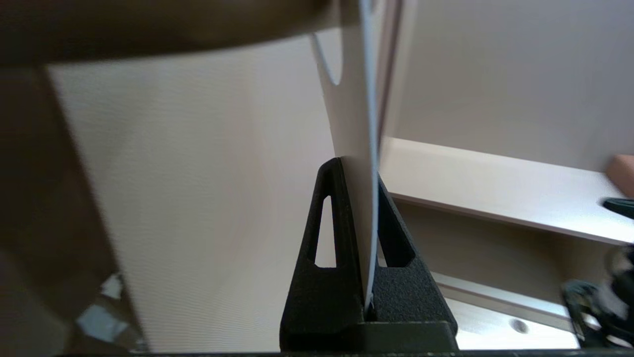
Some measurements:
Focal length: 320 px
Input: Estimate the distance that separates the spot at (543, 331) and the spot at (448, 269). Answer in centimetres. Leave out the unit.
Output: 33.8
Input: Note to self: check how much farther the spot at (482, 246) is from the camera than the spot at (257, 179). Answer in centimetres. Leave out the unit.
Output: 102.3
Input: Where along the depth axis is the spot at (438, 227), counting from the camera in centimetres? Leave out the unit.
Output: 136.2
Input: Roughly how far is the spot at (60, 231) from the spot at (257, 179) in the actual scene in centimetres? Leave out the unit.
Output: 15.0
Input: For this image, is the spot at (60, 231) less than 16 cm away from the camera?
Output: yes
Input: distance from the spot at (544, 324) to the spot at (438, 227) in centimetres? Leave out the unit.
Output: 47.5
Input: Estimate depth: the spot at (543, 331). Answer in centimetres. Leave out the unit.
Output: 105.0
